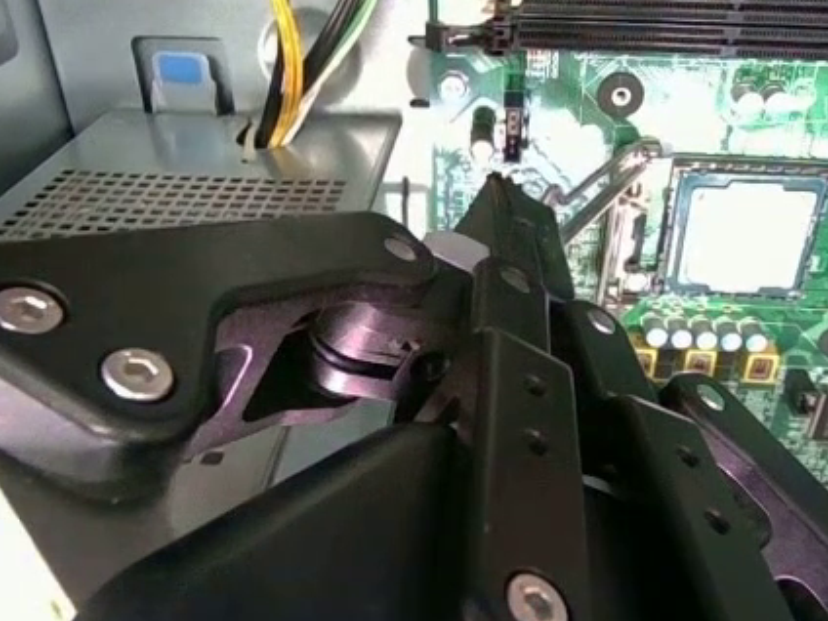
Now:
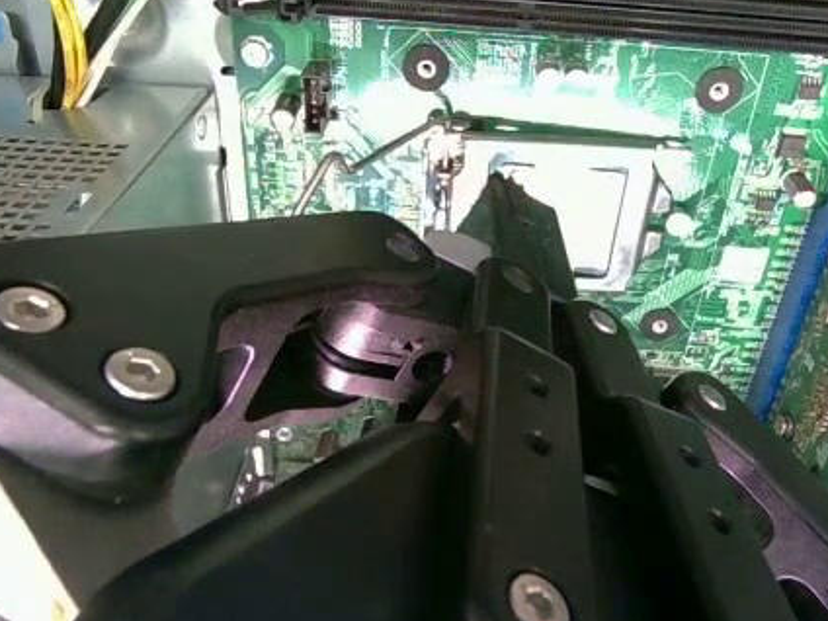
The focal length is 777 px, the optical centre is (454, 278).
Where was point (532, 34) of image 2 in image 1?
[730, 58]
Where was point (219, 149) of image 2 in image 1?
[403, 179]
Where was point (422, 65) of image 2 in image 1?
[617, 92]
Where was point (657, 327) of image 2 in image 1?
out of view
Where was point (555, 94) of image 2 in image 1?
[750, 117]
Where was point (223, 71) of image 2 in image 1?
[413, 104]
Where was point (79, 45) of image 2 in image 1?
[297, 84]
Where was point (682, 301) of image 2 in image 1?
out of view
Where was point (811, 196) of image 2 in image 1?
out of view
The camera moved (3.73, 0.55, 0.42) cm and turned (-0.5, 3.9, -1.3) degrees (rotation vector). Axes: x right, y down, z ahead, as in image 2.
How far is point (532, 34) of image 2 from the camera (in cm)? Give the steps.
Same point in image 1: (730, 58)
Lens distortion: small
With the camera's turn undone = (730, 58) rotated by (0.5, -3.9, 1.3) degrees = (677, 61)
Shift in x = 677 - 532 = 145 px
Pixels from centre = 677 - 454 = 223 px
Depth = (focal length * move right - pixels from centre * move ahead) / shift = (777 * 3.73 - 223 * 0.42) / 145 = (2898.21 - 93.66) / 145 = 2804.55 / 145 = 19.3 cm
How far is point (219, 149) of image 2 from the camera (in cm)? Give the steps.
Same point in image 1: (403, 179)
Lens distortion: small
With the camera's turn undone = (403, 179) rotated by (0.5, -3.9, 1.3) degrees = (352, 170)
Shift in x = 352 - 219 = 133 px
Pixels from centre = 352 - 454 = -102 px
Depth = (focal length * move right - pixels from centre * move ahead) / shift = (777 * 3.73 - (-102) * 0.42) / 133 = (2898.21 - (-42.84)) / 133 = 2941.05 / 133 = 22.1 cm
